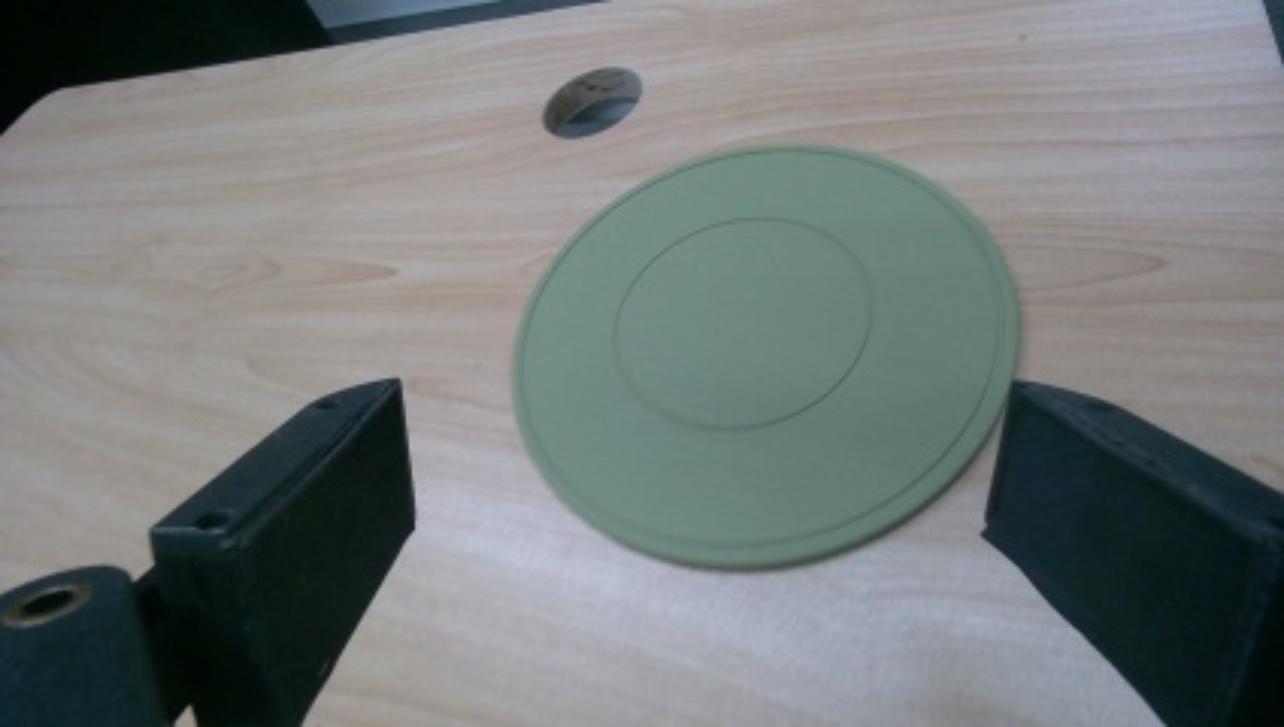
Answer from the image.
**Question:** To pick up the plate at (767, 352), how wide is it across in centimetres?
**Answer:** Roughly 15.5 cm

